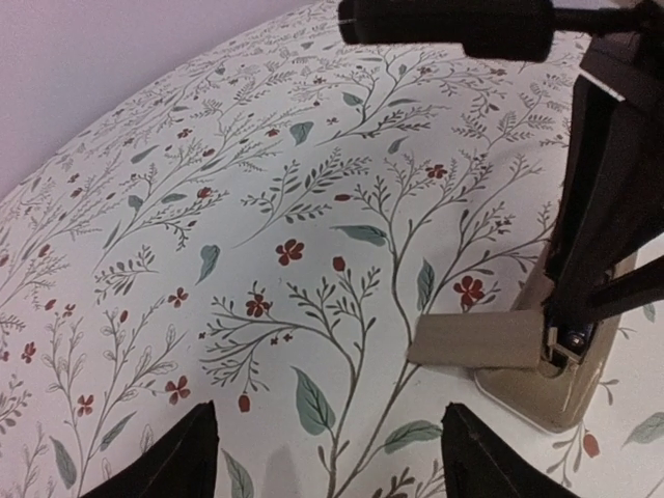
Answer this for the image: the point at (285,472) closer to the camera than the point at (183,202)?
Yes.
I need to know: is the point at (186,154) nearer the camera than the point at (506,442) is?
No.
From this vantage point, how far off is the point at (64,413) in cm?
Approximately 14.4 centimetres.
